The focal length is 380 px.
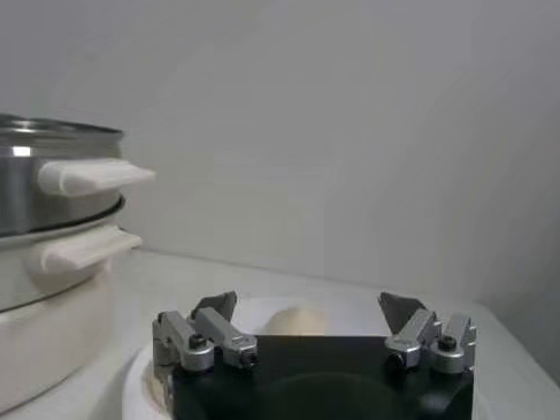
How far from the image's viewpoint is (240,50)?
1.827ft

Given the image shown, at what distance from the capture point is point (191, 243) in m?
0.64

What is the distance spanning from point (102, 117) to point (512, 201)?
2.115 ft

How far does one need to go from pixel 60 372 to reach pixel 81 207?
0.14 meters

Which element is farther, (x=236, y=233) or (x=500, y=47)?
(x=236, y=233)

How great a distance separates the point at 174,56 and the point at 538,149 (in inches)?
21.22

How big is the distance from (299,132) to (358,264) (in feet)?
0.72

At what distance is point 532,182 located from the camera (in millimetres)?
495

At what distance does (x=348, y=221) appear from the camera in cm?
56.5

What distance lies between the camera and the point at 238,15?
1.799 ft

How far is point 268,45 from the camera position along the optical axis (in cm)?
54.5

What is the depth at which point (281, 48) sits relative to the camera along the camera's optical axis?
541 millimetres

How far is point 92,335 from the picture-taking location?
1.077 ft

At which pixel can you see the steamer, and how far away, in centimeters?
[7,215], 24.2 centimeters

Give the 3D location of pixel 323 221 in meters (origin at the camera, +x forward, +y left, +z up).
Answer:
(0.575, -0.067, -0.018)

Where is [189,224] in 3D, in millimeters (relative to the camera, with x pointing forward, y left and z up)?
(631, 150, -25)
